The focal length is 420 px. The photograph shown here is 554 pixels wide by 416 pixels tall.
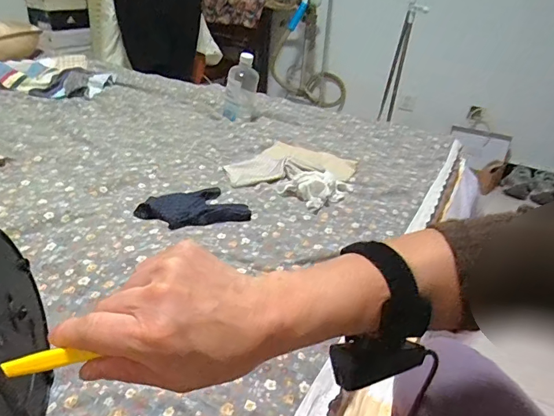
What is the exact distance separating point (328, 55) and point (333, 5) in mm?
318

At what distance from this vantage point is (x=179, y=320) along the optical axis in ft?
0.741

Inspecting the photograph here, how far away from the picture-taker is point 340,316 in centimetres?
27.2

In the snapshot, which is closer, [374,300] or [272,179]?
[374,300]

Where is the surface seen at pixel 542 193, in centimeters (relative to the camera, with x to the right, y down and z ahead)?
(142.3, -7.5, 230.2)

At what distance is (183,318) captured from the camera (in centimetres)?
22.8

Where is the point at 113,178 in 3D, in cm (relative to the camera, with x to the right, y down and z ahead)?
(-28.2, -5.0, 72.8)

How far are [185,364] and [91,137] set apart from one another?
29.48 inches

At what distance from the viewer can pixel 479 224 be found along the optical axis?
309 millimetres

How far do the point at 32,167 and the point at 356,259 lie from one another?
2.115 ft

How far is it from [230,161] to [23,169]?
1.187ft

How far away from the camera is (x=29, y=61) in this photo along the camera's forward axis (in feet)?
4.379

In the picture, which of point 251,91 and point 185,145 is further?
point 251,91

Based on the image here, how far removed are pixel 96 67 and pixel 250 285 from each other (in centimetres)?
137.8

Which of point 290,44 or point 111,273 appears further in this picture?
point 290,44

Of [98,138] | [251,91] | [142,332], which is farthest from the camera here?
[251,91]

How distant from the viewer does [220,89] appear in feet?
3.984

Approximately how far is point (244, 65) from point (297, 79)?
1.822 m

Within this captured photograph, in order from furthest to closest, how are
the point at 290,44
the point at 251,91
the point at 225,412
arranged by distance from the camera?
the point at 290,44 → the point at 251,91 → the point at 225,412

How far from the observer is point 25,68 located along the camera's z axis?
1.325m

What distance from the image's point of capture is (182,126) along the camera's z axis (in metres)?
1.010

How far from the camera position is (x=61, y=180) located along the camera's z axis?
696 millimetres

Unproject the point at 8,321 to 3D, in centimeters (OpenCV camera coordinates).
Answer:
(-21.1, 8.9, 32.8)
